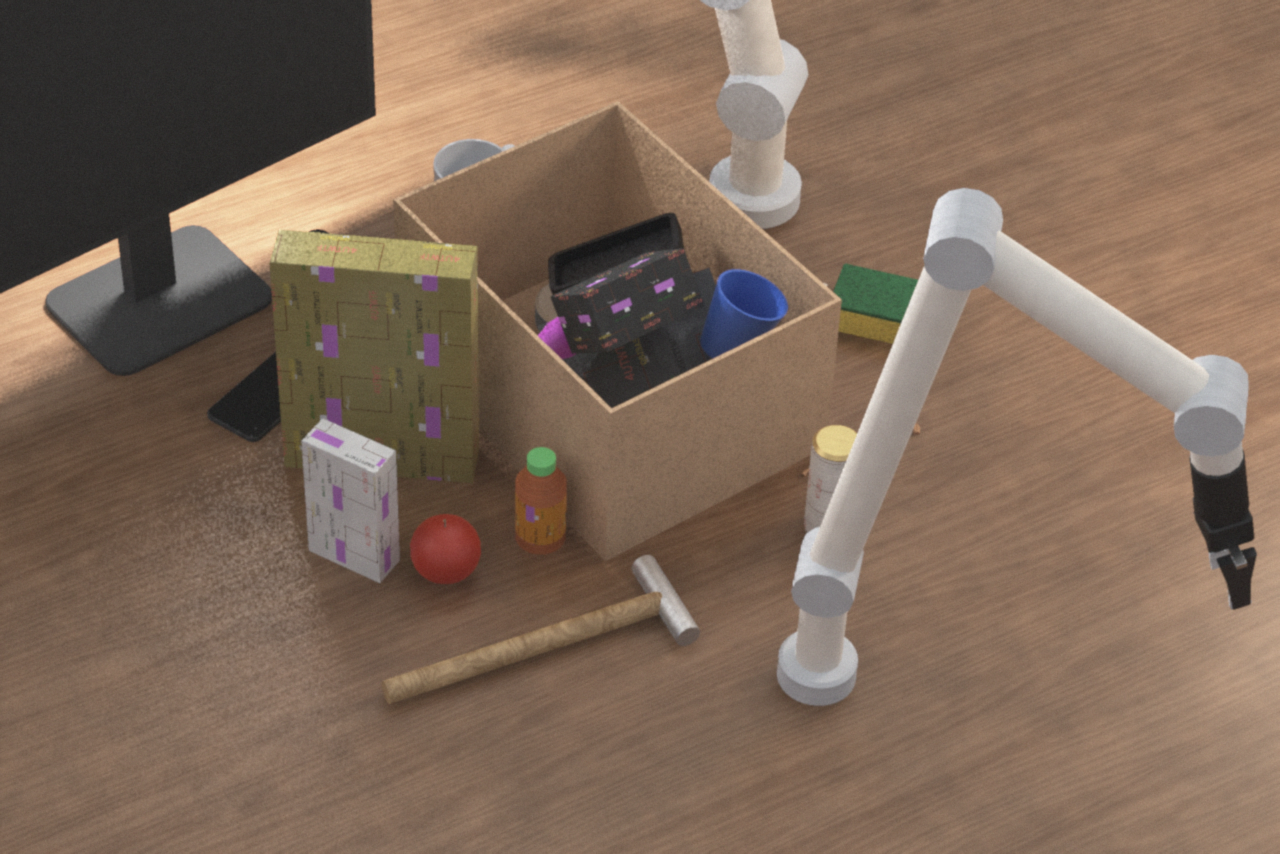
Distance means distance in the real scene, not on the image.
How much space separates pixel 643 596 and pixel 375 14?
1.064 m

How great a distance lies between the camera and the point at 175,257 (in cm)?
354.9

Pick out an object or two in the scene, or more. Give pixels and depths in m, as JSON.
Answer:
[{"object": "hammer", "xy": [557, 635], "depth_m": 3.138}]

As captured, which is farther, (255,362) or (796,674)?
(255,362)

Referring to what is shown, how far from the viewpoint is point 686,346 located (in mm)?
3307

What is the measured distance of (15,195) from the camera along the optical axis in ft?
10.686

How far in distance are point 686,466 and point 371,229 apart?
1.946ft

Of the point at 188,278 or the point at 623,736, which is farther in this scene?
the point at 188,278

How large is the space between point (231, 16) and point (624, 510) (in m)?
0.689

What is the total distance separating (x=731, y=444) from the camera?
3258mm

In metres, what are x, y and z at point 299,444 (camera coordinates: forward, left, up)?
(3.301, 0.367, -0.019)

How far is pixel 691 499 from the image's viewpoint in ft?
10.742

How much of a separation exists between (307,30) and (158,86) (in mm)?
195

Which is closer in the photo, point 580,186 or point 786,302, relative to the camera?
point 786,302

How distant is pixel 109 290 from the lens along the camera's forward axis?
3.505 meters

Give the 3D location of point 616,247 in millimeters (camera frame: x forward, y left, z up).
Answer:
(3380, 26, 198)

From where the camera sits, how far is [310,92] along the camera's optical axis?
11.371 ft

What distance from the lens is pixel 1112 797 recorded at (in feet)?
9.974
